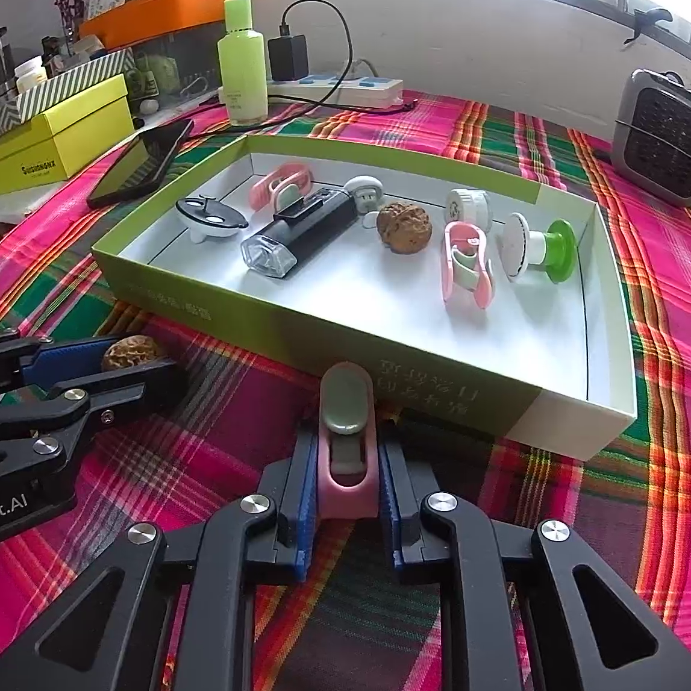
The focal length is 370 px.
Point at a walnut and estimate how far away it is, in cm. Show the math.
Location: (403, 224)
Opposite edges: (376, 224), (431, 232)
Size in pixels = sqrt((431 - 376)^2 + (232 - 224)^2) = 56 px
Real size ≈ 2.8 cm
Distance from the camera = focal length * real size / size in pixels = 370 * 2.8 / 56 = 18.5 cm
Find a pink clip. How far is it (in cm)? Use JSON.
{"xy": [293, 172], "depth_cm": 22.8}
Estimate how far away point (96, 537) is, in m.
0.103
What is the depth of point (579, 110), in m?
0.410
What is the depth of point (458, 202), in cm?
18.6
